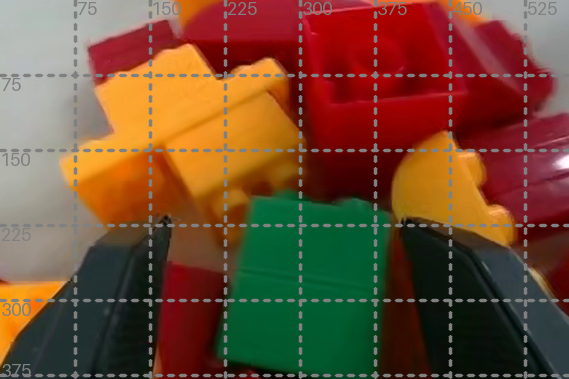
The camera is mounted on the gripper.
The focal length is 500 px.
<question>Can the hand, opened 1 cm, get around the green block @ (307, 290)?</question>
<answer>no</answer>
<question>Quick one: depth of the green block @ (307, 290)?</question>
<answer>10.4 cm</answer>
